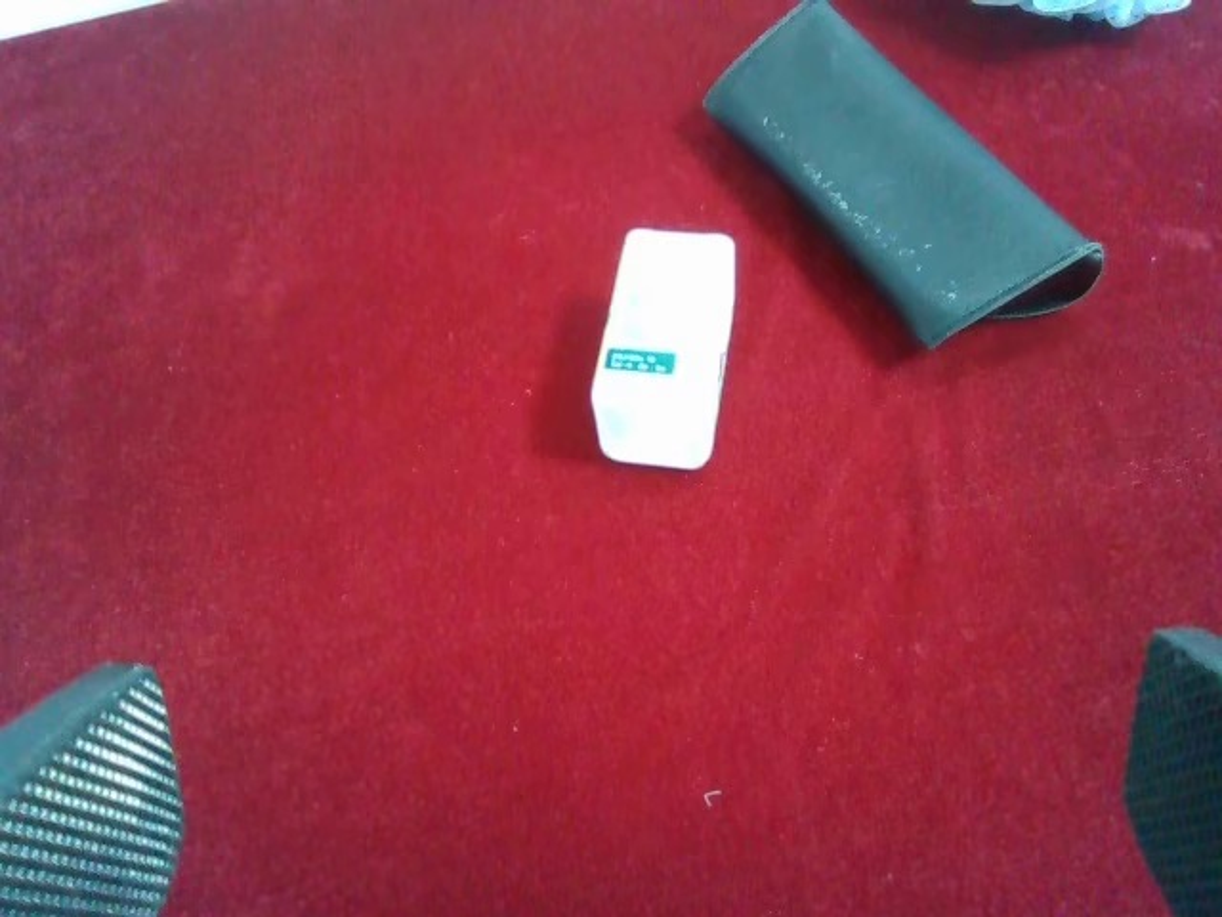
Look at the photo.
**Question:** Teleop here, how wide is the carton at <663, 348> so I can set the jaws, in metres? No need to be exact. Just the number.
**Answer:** 0.04

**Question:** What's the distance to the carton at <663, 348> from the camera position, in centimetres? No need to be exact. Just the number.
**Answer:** 40

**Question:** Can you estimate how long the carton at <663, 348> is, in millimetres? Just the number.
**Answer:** 87

